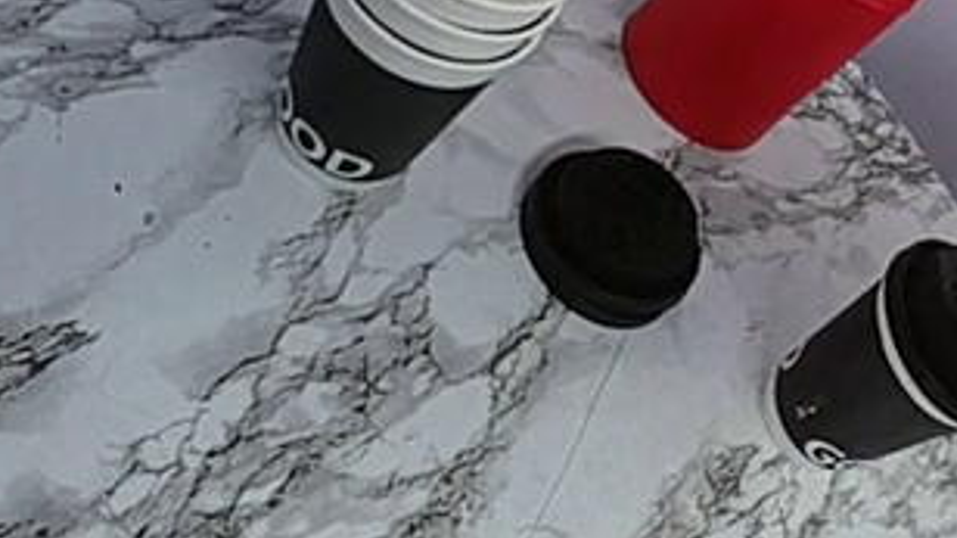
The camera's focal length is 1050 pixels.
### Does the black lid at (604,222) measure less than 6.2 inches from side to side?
yep

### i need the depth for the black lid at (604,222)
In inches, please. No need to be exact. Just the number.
19

